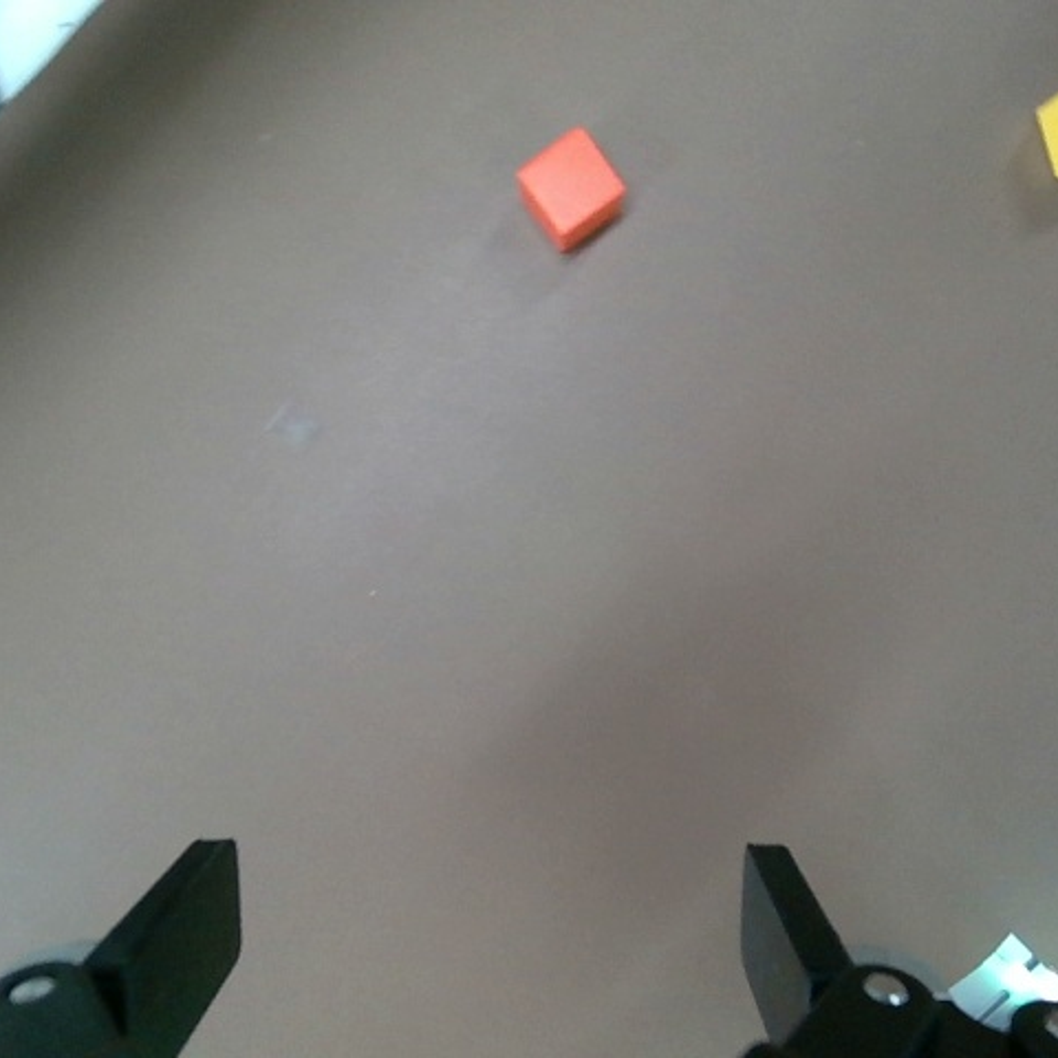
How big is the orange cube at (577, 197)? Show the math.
True span ≈ 5.9 cm
Opposite edges: (542, 150), (600, 228)
Span in the image = √((600 − 542)² + (228 − 150)²) = 97 px
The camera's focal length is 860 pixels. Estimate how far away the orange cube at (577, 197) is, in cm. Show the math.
Distance = focal length × true span ÷ span in the image = 860 × 5.9 ÷ 97 = 52.3 cm
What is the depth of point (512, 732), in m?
0.618
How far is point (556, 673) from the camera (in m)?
0.614
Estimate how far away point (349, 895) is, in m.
0.630
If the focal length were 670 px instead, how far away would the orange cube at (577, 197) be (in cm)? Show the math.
Distance = focal length × true span ÷ span in the image = 670 × 5.9 ÷ 97 = 40.8 cm
